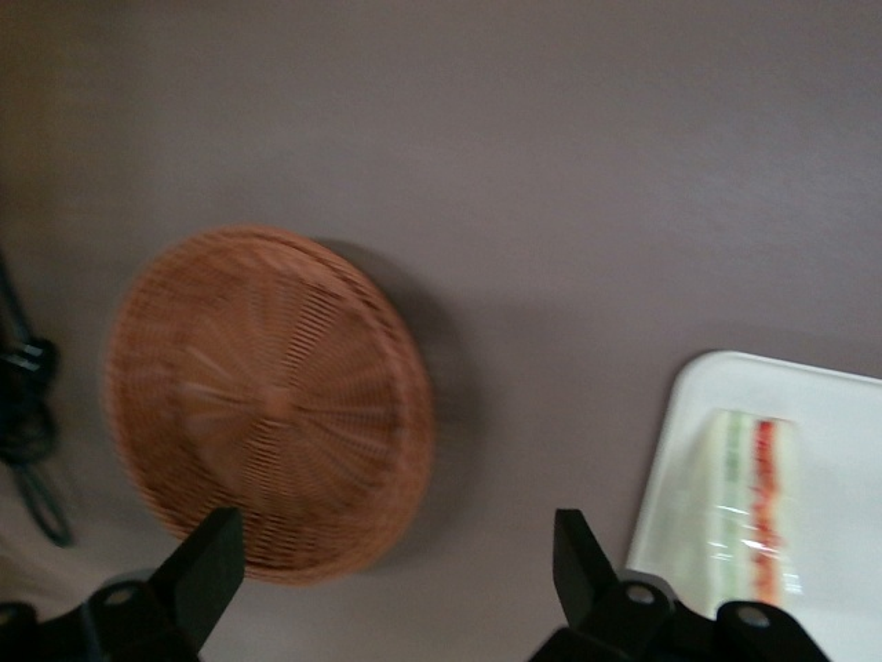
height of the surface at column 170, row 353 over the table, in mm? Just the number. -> 18
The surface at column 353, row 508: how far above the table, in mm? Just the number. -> 24
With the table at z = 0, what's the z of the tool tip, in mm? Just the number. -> 258
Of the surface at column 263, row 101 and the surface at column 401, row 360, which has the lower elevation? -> surface at column 263, row 101
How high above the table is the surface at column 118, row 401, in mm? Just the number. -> 50
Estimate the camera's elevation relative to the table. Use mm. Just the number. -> 401
